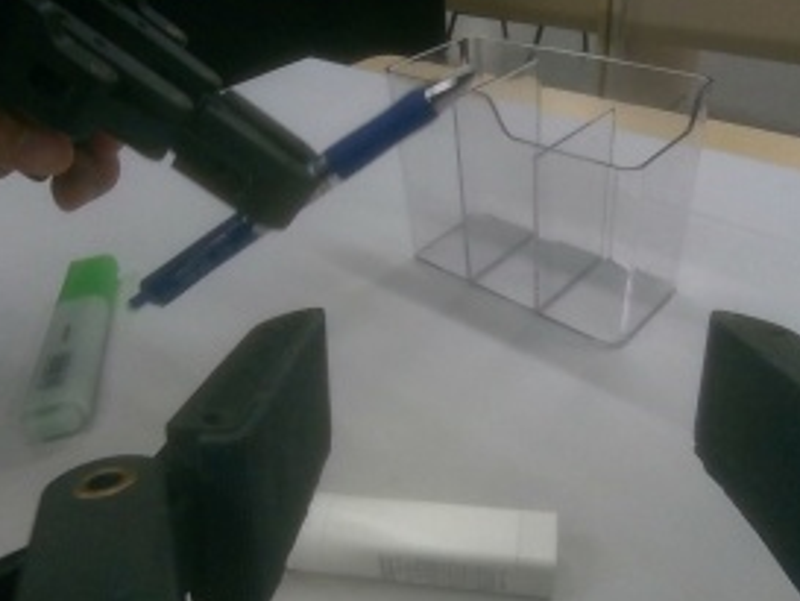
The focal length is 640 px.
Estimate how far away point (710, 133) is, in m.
0.487
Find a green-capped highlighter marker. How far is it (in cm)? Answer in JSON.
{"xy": [71, 344], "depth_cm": 28.1}
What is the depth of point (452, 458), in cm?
23.8
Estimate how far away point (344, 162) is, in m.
0.202
